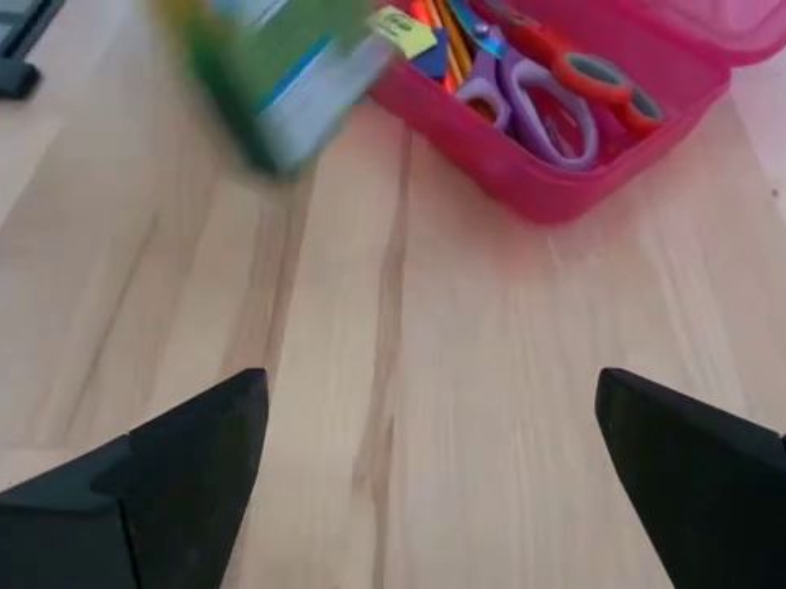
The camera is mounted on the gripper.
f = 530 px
(1) Aligning with the small blue eraser at pixel [434, 54]. Lateral correction? Vertical correction in mm? Answer in JSON. Count right and down as positive.
Solution: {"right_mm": 19, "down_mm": -77}
(2) Before grasping the pink case at pixel [675, 41], what lateral and vertical alignment move is needed in mm? Answer in JSON. Count right and down as positive.
Solution: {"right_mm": 147, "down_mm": -84}
(3) How far from the camera would you say the small blue eraser at pixel [434, 54] is in mm? Answer in JSON.
Solution: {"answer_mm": 292}
(4) would 100 millimetres of forward travel leave the gripper short of the pink case at pixel [675, 41]
Answer in JSON.
Solution: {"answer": true}
